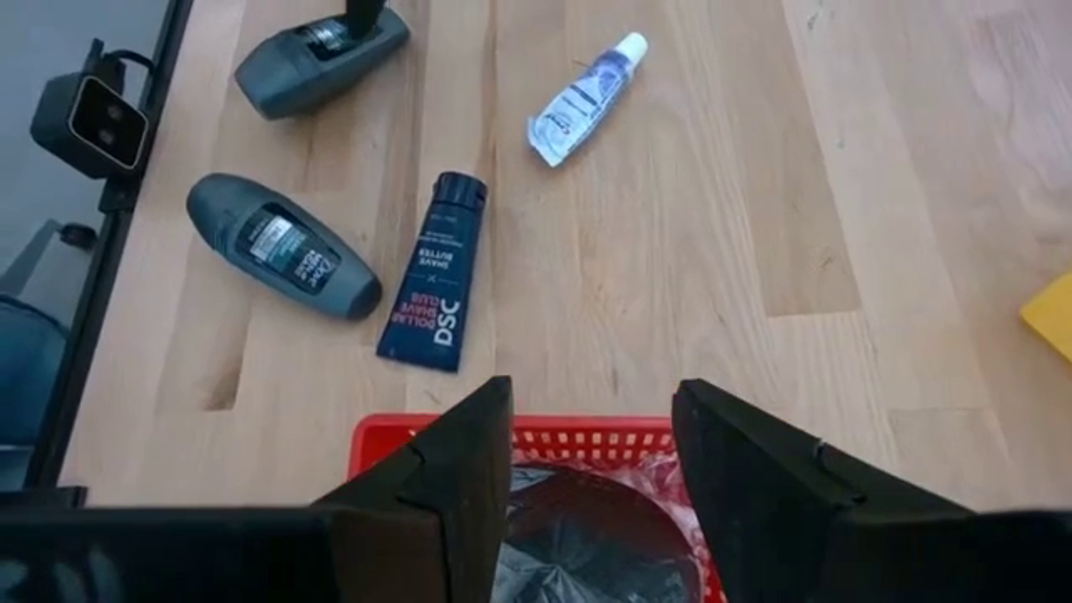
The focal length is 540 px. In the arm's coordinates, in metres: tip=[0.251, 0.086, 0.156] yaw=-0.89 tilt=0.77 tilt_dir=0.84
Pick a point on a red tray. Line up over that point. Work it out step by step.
Red tray: at (553, 449)
Going straight down, the gripper lands at: (610, 468)
Offset right in the image ≈ -0.023 m
Offset up in the image ≈ 0.007 m
Image right, in the arm's axes = (cos(yaw), sin(yaw)) = (cos(-0.89), sin(-0.89)) = (0.629, -0.777)
Image up, in the arm's axes = (-sin(yaw), cos(yaw)) = (0.777, 0.629)
Move = offset right · image right + offset up · image up = -0.023 · (0.629, -0.777) + 0.007 · (0.777, 0.629) = (-0.009, 0.022) m
New position = tip + move = (0.251, 0.086) + (-0.009, 0.022) = (0.242, 0.108) m
Length of the move = √((-0.009)² + 0.022²) = 0.024 m
Lined up before moving (within 0.02 m)? 0.024 ≥ 0.02, so no
